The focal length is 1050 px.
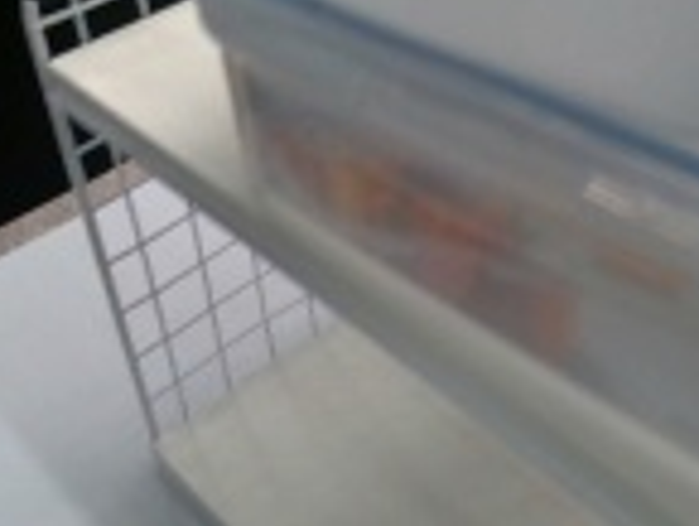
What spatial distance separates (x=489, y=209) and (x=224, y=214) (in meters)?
0.11

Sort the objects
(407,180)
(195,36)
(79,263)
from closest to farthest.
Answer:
(407,180), (195,36), (79,263)

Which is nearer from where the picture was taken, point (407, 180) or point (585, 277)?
point (585, 277)

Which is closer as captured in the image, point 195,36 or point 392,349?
point 392,349

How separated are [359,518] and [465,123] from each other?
26.9cm

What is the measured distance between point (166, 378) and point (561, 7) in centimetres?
37.4

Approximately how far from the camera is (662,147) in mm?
161

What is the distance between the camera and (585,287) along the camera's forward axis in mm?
187

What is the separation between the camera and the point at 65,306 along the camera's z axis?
55.4 cm

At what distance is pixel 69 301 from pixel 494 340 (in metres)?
0.38

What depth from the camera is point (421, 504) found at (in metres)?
0.42

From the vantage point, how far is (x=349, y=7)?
20.3cm

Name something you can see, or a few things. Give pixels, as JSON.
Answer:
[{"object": "clear box", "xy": [624, 258]}]

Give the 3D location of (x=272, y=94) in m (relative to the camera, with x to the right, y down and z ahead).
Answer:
(-0.018, -0.038, 0.235)

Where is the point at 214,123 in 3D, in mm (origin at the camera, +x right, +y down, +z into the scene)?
(-40, -41, 304)

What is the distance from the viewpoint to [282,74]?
0.706ft

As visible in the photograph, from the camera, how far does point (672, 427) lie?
19.2 cm

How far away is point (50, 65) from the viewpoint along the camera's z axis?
0.34 metres
